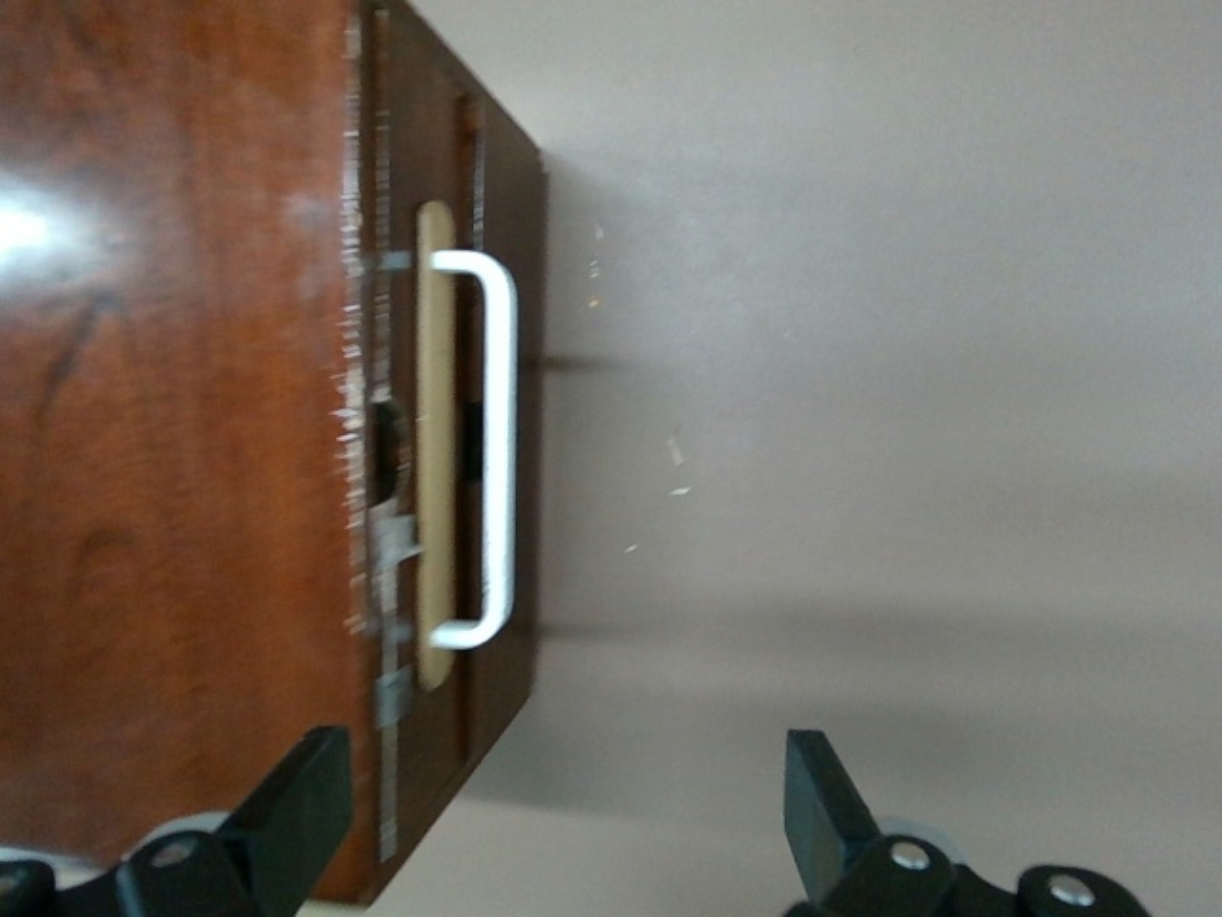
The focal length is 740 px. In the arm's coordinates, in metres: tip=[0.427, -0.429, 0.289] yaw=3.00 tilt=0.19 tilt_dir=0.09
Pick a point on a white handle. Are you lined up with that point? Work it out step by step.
White handle: pixel (455, 635)
Where the gripper would land: (690, 504)
Gap right in the picture ≈ -0.084 m
Gap up in the picture ≈ -0.027 m
Picture right, in the arm's axes = (cos(yaw), sin(yaw)) = (cos(3.00), sin(3.00)) = (-0.990, 0.141)
Picture up, in the arm's axes = (-sin(yaw), cos(yaw)) = (-0.141, -0.990)
Move = gap right * picture right + gap up * picture up = -0.084 * (-0.990, 0.141) + (-0.027) * (-0.141, -0.990) = (0.087, 0.015) m
Target = tip + move = (0.427, -0.429) + (0.087, 0.015) = (0.514, -0.414) m
Distance to move = sqrt(0.087^2 + 0.015^2) = 0.088 m
Lined up (within 0.02 m)? 0.088 >= 0.02, so no
